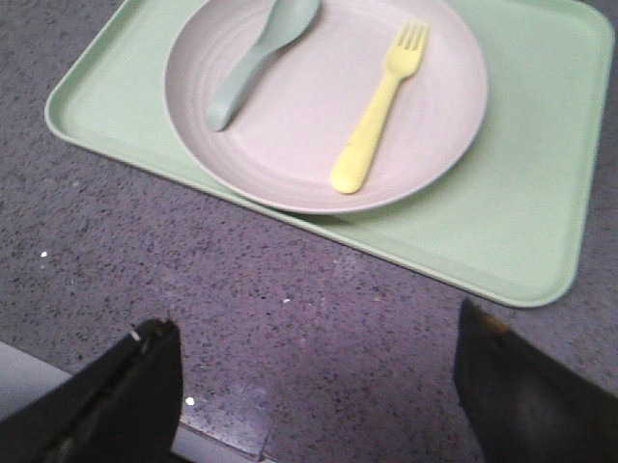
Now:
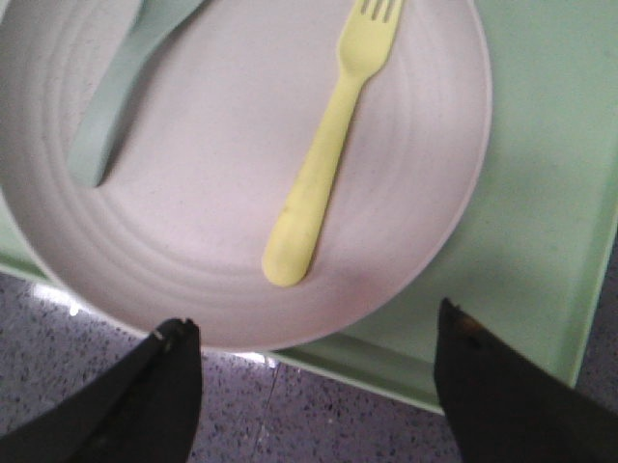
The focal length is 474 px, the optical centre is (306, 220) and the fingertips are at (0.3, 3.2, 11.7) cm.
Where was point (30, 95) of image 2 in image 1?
[187, 78]
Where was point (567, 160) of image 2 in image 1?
[548, 137]
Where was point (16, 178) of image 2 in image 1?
[176, 117]
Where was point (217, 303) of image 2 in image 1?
[297, 199]
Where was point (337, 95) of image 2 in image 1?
[383, 85]
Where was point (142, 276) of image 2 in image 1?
[248, 182]
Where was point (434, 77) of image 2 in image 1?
[449, 82]
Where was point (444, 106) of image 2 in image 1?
[456, 96]
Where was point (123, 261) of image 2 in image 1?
[236, 173]
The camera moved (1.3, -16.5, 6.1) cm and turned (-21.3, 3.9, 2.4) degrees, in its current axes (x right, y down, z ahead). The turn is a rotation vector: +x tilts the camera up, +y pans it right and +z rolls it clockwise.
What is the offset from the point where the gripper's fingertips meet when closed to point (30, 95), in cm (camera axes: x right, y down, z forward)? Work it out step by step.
Same point in image 1: (187, 78)
Lens distortion: small
Corrected for the turn = (187, 78) rotated by (21.3, -3.9, -2.4) degrees = (110, -149)
Parallax in y = -149 − 95 = -244 px
Pixels from centre = -149 − 220 = -369 px
Depth = (focal length × move down − pixels from centre × move ahead) ÷ parallax = (474 × (-16.5) − (-369) × 6.1) ÷ (-244) = (-7821 − (-2250.9)) ÷ (-244) = -5570.1 ÷ (-244) = 22.8 cm
Right of the camera ≈ -13.1 cm
Down from the camera ≈ -5.9 cm
From the fingertips = (right, down, depth) − fingertips = (-13.1, -5.9, 22.8) − (0.3, 3.2, 11.7) = (-13.4, -9.1, 11.1) cm
Is that point where the fingertips would close? no
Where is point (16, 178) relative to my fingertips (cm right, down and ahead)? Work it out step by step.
Same point in image 1: (176, 117)
Lens distortion: small
Corrected for the turn = (176, 117) rotated by (21.3, -3.9, -2.4) degrees = (105, -92)
Parallax in y = -92 − 178 = -270 px
Pixels from centre = -92 − 220 = -312 px
Depth = (focal length × move down − pixels from centre × move ahead) ÷ parallax = (474 × (-16.5) − (-312) × 6.1) ÷ (-270) = (-7821 − (-1903.2)) ÷ (-270) = -5917.8 ÷ (-270) = 21.9 cm
Right of the camera ≈ -13.2 cm
Down from the camera ≈ -1.9 cm
From the fingertips = (right, down, depth) − fingertips = (-13.2, -1.9, 21.9) − (0.3, 3.2, 11.7) = (-13.5, -5.1, 10.2) cm
Is that point where the fingertips would close? no
